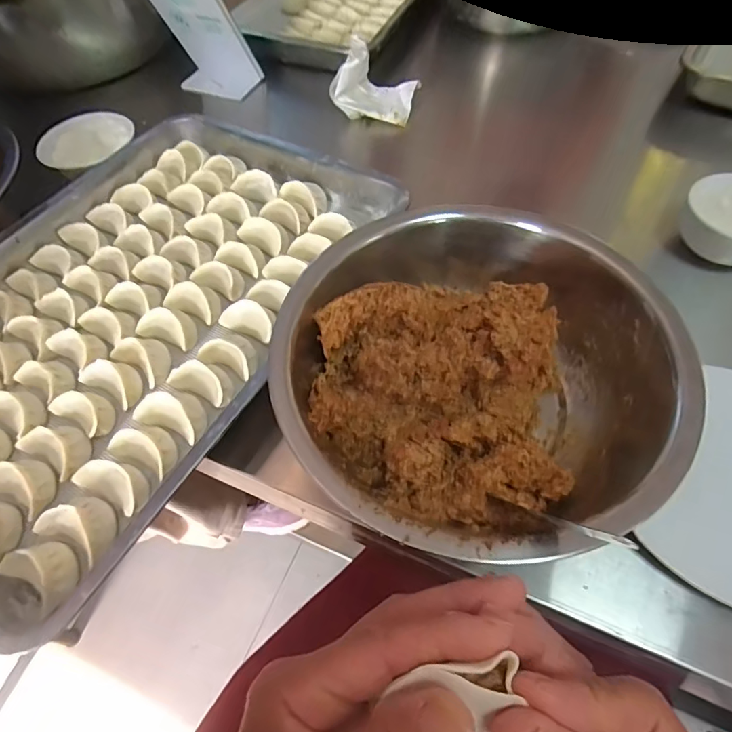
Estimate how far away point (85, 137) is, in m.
0.57
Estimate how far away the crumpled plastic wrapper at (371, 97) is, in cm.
62.0
